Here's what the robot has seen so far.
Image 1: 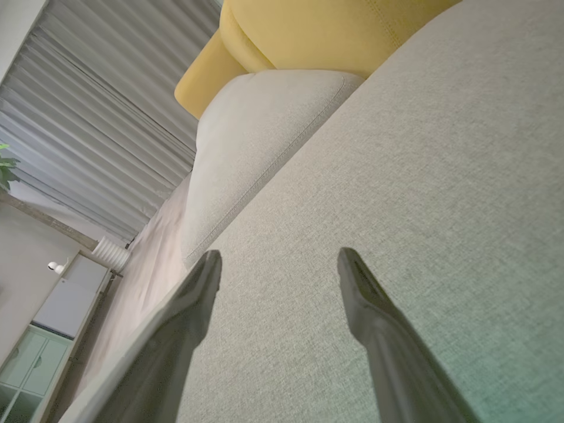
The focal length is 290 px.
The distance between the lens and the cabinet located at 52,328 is 1.99 meters.
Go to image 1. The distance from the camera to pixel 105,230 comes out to 3.76 meters.
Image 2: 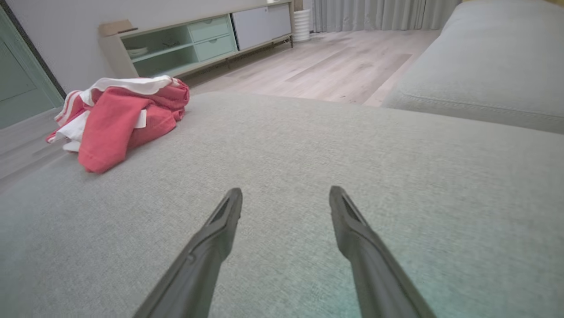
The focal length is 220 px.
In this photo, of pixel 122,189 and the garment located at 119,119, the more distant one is the garment located at 119,119.
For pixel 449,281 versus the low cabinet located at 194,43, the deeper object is the low cabinet located at 194,43.
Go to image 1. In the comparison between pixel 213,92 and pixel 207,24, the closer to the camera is pixel 213,92.
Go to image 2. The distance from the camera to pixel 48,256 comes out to 0.19 meters.
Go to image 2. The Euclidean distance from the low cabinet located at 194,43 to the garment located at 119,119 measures 1.91 meters.
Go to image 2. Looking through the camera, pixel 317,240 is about 0.15 meters away.
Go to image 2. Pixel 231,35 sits 2.04 meters from the camera.
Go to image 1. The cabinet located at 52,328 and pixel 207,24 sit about 3.21 meters from each other.
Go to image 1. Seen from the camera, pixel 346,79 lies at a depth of 0.59 meters.
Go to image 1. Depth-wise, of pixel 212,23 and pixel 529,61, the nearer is pixel 529,61.
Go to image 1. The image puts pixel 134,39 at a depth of 3.09 meters.
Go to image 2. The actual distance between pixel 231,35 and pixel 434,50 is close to 1.95 meters.
